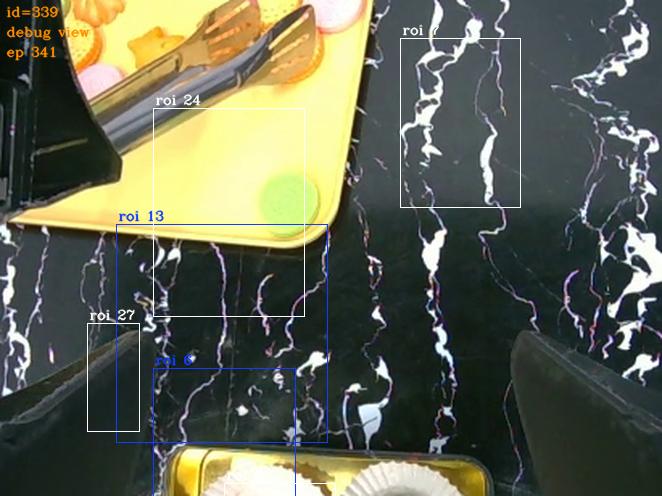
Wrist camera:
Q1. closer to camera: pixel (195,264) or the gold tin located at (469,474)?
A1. The gold tin located at (469,474).

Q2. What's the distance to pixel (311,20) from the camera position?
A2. About 439 mm.

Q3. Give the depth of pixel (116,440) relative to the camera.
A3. About 123 mm.

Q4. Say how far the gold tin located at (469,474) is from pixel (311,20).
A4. About 310 mm.

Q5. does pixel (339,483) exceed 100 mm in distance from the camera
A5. Yes.

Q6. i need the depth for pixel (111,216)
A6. About 449 mm.

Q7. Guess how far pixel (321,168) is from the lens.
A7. About 428 mm.

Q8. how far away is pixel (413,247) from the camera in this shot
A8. About 401 mm.

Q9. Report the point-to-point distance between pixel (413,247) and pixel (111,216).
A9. About 214 mm.

